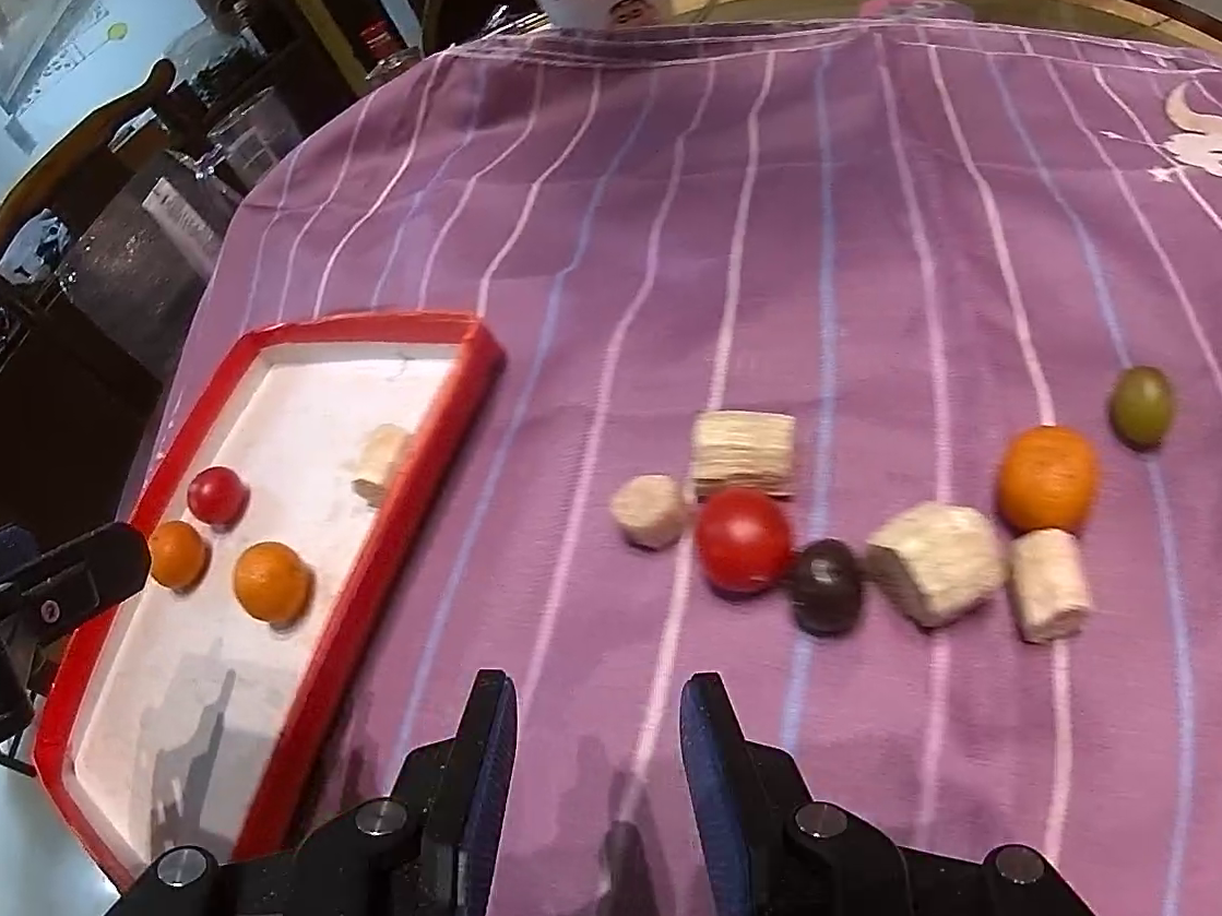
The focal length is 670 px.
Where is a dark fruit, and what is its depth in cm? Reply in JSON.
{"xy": [827, 585], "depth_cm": 18.0}
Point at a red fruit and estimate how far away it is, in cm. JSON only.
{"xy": [742, 539], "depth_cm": 19.3}
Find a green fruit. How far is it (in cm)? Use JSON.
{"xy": [1143, 405], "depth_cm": 16.7}
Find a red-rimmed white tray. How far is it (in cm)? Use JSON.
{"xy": [428, 463], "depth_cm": 26.1}
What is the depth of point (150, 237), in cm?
62.5
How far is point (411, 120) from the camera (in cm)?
42.2
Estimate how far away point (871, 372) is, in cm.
23.1
